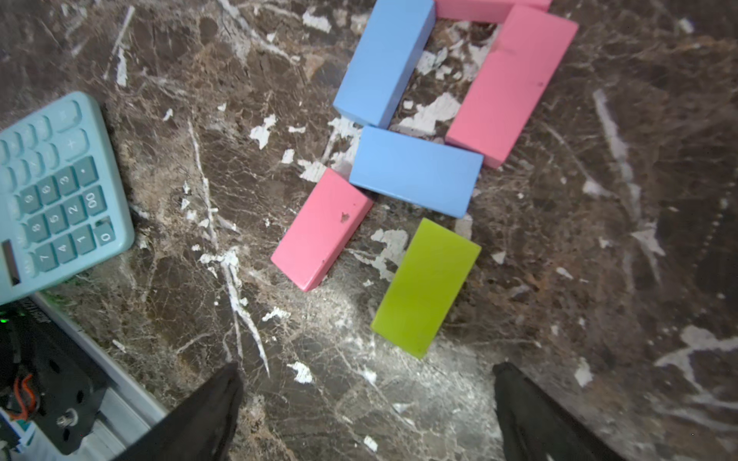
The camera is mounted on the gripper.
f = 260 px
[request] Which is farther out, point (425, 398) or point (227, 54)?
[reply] point (227, 54)
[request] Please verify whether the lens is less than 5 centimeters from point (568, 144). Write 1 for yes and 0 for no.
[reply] 0
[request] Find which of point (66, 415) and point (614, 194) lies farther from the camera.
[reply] point (66, 415)
